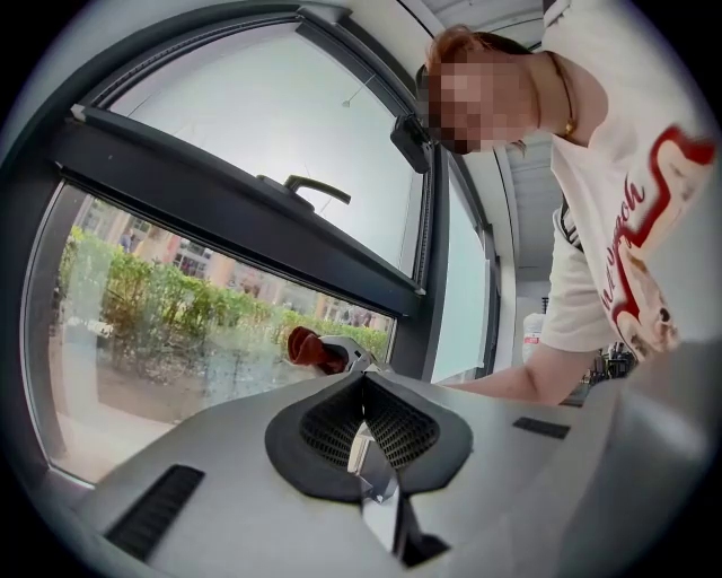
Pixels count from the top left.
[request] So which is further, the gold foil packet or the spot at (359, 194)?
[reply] Gold foil packet not visible.
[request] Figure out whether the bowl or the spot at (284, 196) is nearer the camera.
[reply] No bowl in view.
